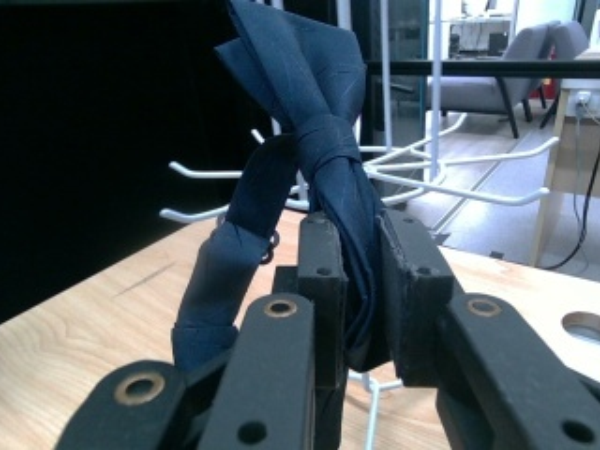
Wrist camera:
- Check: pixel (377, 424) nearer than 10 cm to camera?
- no
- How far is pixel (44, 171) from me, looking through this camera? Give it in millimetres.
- 1042 mm
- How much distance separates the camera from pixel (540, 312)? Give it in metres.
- 0.391 m
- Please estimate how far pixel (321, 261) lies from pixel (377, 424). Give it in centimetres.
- 27.5 cm
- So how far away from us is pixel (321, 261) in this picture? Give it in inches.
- 3.1 in
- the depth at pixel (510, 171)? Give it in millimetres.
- 2351 mm
